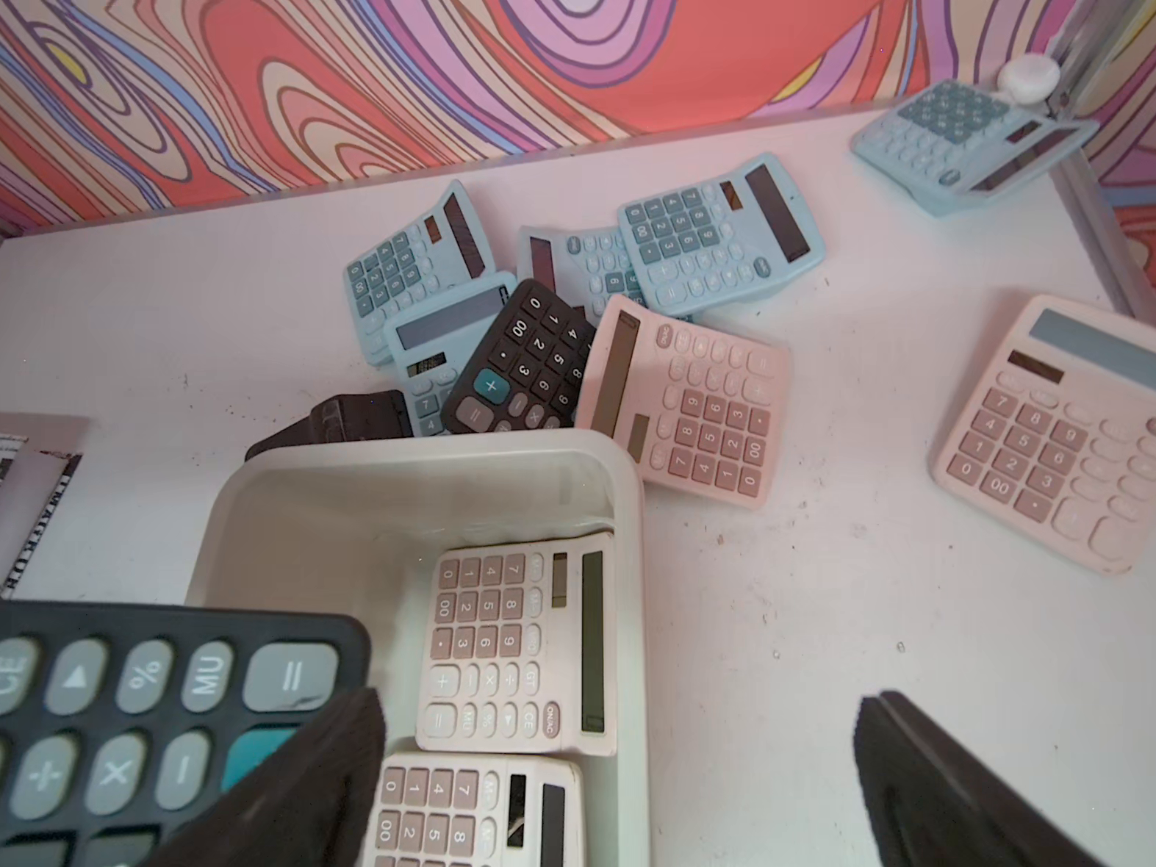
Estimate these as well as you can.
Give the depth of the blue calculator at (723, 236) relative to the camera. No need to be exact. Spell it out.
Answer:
forty-two centimetres
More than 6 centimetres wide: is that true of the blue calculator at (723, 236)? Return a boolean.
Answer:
true
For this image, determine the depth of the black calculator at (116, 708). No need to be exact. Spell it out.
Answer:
fourteen centimetres
